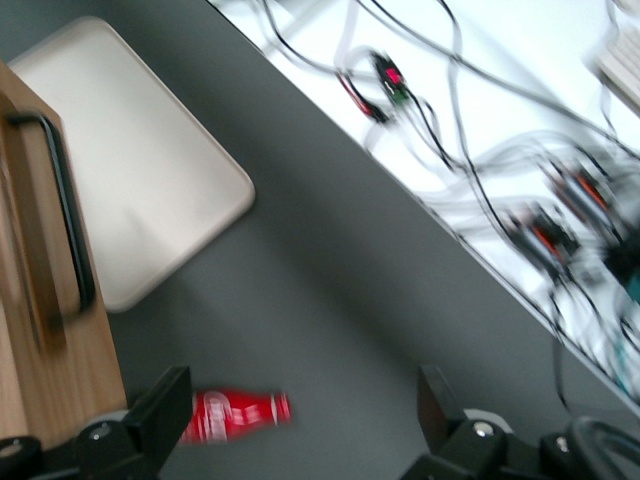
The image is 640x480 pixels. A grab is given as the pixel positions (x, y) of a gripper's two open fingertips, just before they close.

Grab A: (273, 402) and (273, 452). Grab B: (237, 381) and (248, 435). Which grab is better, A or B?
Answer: B

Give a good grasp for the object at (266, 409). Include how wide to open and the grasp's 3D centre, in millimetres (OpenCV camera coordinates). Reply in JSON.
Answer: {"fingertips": [[242, 382], [243, 437]], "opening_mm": 71, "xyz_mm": [-110, 229, 517]}

